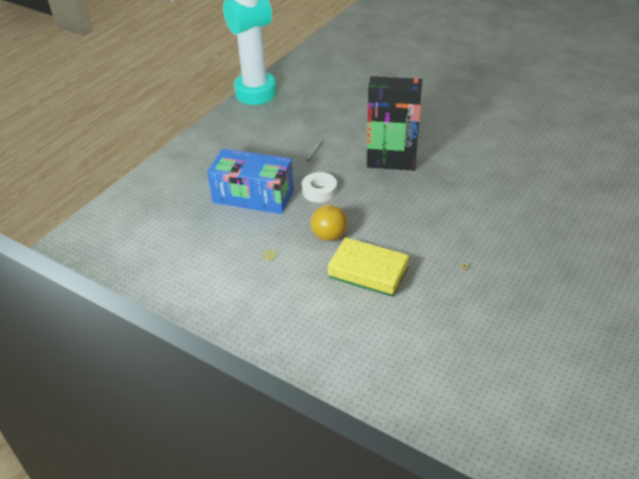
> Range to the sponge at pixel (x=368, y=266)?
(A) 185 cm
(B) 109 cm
B
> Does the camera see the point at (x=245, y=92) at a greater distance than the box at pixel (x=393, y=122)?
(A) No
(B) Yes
B
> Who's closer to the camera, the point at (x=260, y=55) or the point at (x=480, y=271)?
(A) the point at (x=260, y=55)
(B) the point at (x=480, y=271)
B
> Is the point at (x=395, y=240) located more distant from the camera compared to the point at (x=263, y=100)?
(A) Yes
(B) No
B
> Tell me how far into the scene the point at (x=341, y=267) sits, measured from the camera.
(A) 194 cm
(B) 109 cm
B
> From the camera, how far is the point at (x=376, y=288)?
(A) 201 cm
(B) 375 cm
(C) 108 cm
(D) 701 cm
C
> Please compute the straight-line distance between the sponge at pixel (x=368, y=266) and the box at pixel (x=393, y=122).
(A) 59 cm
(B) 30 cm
B
